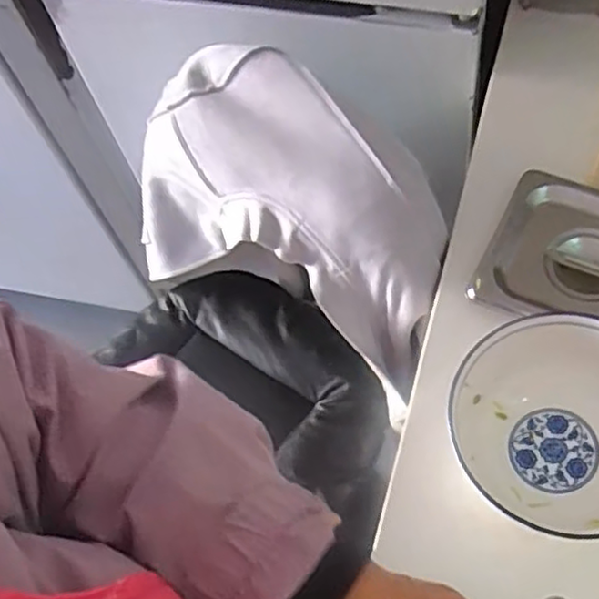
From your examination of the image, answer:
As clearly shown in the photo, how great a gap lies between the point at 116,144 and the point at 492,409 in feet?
2.431

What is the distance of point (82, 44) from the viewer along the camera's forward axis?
900mm

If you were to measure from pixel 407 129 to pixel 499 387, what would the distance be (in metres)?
0.421

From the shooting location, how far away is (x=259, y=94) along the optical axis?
65.7 cm

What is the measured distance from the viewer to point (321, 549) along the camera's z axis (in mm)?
294

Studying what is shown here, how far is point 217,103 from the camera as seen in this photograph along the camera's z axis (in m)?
0.675

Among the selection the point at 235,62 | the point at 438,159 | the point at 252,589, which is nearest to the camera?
the point at 252,589

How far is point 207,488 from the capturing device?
0.310 metres

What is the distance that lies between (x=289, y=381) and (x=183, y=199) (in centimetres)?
23.0

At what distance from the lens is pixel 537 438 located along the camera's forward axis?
0.505 meters

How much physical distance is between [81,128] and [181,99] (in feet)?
1.334

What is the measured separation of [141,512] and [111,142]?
834mm

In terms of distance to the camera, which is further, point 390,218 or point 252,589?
point 390,218

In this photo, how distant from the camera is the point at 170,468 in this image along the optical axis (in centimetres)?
31.0

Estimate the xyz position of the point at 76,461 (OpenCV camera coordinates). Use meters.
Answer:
(-0.099, 0.076, 0.320)

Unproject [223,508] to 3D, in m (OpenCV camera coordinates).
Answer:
(-0.034, 0.097, 0.307)

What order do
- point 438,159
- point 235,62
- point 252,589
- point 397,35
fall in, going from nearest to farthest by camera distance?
point 252,589, point 235,62, point 397,35, point 438,159

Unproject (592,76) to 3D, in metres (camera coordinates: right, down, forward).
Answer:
(0.312, -0.231, 0.728)

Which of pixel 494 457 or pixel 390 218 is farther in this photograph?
pixel 390 218

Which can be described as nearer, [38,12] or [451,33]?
[451,33]

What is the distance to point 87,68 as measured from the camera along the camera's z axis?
3.073 feet

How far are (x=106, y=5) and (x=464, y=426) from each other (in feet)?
2.001

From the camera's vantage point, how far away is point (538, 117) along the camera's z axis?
698mm
